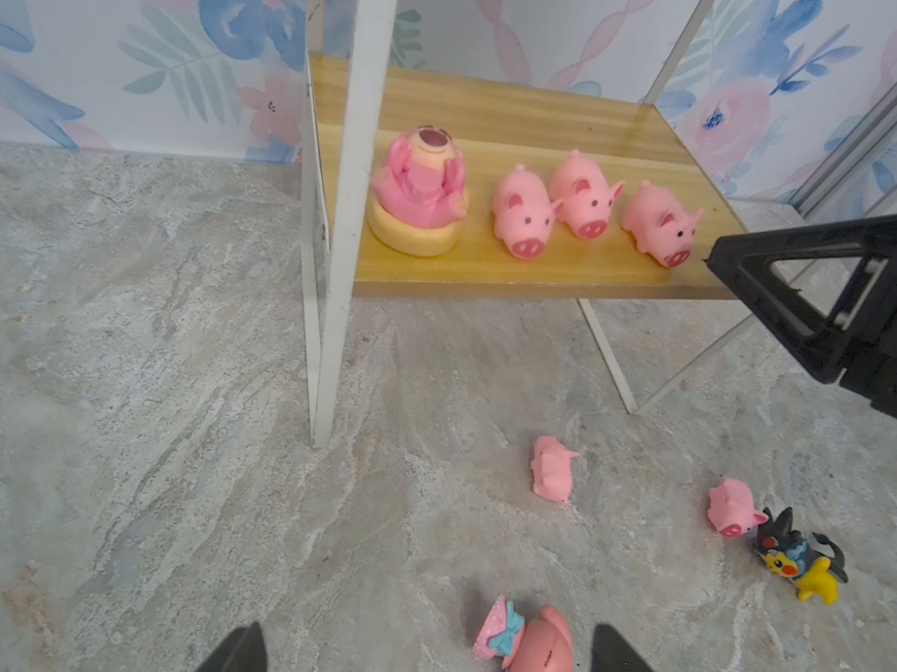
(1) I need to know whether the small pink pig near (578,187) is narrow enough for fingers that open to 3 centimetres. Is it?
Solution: No.
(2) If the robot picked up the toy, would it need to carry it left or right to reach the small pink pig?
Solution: Left.
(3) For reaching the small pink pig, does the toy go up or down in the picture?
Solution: Up.
